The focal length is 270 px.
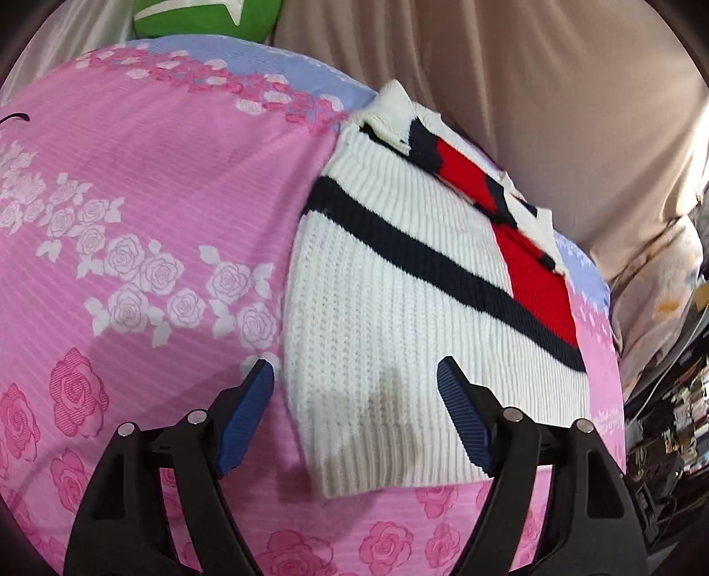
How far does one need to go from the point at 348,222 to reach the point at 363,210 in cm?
2.3

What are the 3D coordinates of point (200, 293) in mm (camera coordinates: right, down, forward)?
(-77, 3, 121)

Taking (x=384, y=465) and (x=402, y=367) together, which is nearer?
(x=384, y=465)

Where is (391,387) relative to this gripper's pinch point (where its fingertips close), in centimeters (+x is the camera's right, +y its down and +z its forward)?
(2.1, 1.9, 1.0)

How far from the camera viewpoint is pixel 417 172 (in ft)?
0.94

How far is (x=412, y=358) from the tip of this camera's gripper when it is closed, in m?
0.04

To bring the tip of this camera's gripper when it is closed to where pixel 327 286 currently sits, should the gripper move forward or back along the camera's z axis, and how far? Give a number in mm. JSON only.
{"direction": "forward", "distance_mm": 21}

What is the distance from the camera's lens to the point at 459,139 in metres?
0.43

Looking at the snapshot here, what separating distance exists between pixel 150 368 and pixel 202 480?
7.2 centimetres

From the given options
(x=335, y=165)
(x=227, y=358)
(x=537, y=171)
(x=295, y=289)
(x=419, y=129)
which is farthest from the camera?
(x=537, y=171)

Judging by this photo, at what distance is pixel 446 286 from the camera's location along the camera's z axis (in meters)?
0.20

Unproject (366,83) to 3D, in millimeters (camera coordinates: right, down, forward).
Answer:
(30, -467, 496)

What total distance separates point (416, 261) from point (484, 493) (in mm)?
181

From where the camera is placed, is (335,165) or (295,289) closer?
(295,289)

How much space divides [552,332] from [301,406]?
0.32 metres

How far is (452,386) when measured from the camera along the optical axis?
0.326 ft

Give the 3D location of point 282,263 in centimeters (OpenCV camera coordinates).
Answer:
(-4.1, -1.4, 15.3)

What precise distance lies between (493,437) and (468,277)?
0.18 metres

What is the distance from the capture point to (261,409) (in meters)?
0.10

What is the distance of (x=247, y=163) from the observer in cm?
18.1

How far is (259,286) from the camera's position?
139 mm

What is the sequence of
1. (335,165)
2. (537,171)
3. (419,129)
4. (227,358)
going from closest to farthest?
1. (227,358)
2. (335,165)
3. (419,129)
4. (537,171)

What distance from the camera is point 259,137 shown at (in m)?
0.20

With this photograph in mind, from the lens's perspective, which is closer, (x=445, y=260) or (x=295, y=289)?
(x=295, y=289)

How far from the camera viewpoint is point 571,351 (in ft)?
0.92

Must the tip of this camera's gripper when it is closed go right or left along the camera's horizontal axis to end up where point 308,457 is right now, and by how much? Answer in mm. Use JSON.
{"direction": "left", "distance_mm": 21}

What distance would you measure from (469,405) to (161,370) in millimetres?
126
